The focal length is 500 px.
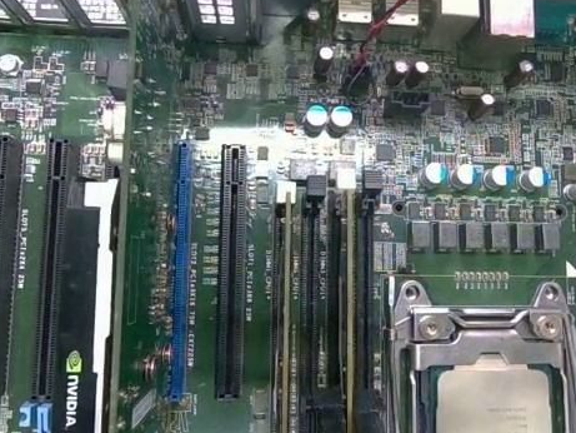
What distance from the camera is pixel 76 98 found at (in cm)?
18.9

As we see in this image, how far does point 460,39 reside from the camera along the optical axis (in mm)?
188

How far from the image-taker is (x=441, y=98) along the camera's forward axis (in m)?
0.196

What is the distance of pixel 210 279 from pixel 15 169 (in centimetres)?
8.0

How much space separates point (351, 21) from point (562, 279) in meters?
0.129

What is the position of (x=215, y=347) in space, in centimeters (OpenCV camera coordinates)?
(-2.6, 4.7, 18.0)

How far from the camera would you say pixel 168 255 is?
0.159m

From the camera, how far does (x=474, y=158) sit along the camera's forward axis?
194mm

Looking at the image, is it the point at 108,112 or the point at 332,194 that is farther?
the point at 332,194

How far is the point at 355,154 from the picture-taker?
0.191 metres

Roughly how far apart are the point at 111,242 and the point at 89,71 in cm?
10.2

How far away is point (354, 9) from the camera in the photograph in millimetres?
182

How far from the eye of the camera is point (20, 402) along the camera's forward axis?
175mm

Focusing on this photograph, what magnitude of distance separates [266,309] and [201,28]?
10.6 cm

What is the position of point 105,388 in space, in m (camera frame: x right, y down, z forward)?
(-0.041, 0.038, 0.112)

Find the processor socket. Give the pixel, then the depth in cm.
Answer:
[494,396], 17.5 cm

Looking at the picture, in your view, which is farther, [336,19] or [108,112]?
[336,19]

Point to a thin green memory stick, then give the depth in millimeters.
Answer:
(351, 326), 166 millimeters

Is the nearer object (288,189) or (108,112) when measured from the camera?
(108,112)
